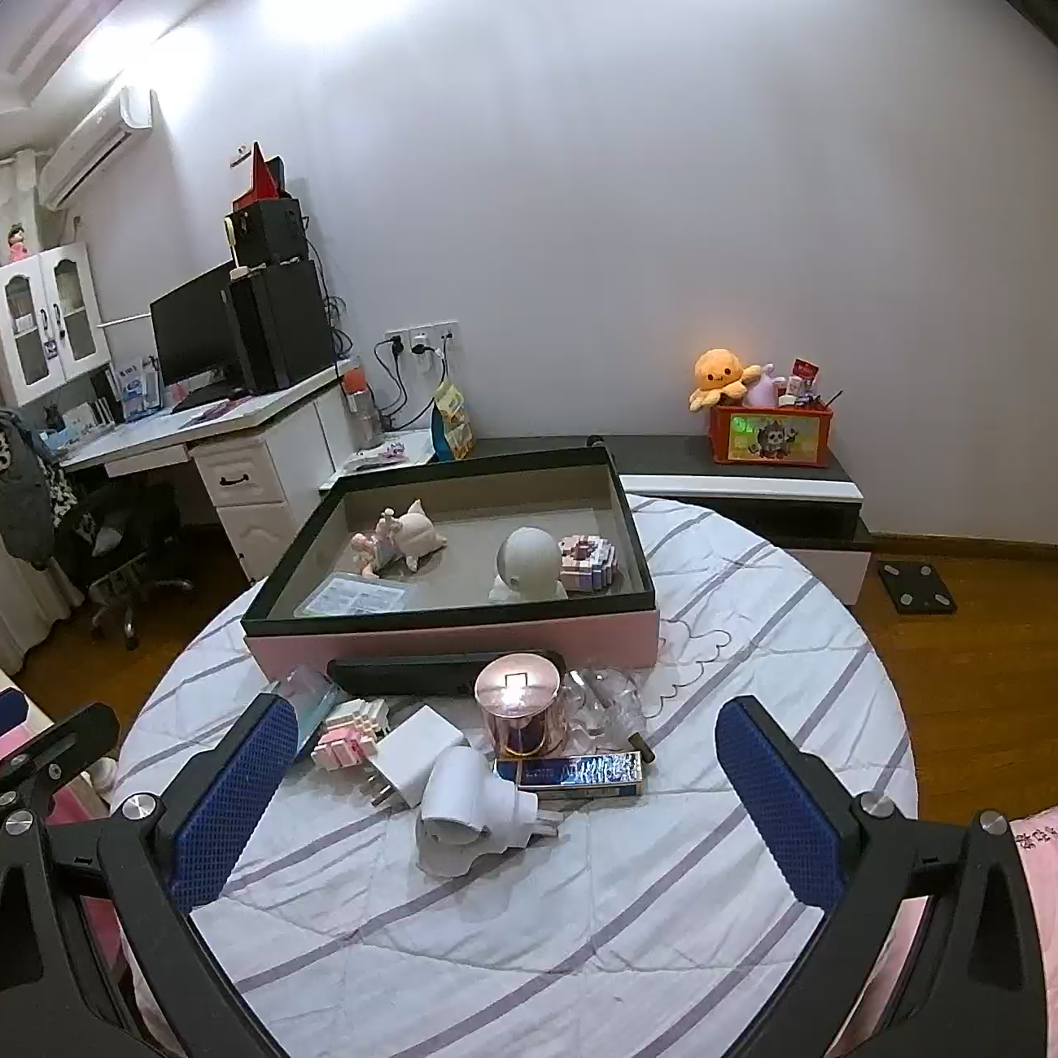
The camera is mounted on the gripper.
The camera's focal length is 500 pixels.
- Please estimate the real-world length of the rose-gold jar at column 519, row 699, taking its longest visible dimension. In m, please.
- 0.056 meters.
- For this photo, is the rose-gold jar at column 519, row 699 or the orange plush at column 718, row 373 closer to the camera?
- The rose-gold jar.
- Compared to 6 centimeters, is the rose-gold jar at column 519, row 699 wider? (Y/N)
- N.
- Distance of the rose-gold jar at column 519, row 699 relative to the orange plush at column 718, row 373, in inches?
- 46.0 inches.
